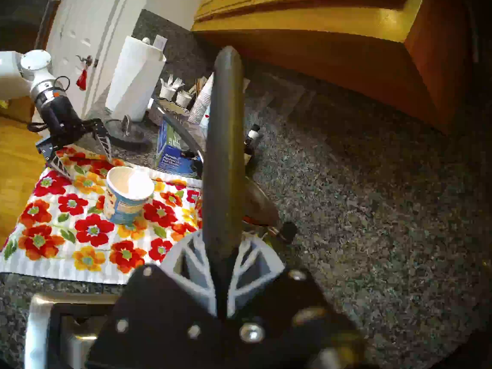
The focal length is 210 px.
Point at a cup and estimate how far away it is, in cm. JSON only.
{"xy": [130, 186], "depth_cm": 40.5}
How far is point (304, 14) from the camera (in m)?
0.34
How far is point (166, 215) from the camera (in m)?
0.48
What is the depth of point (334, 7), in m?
0.27
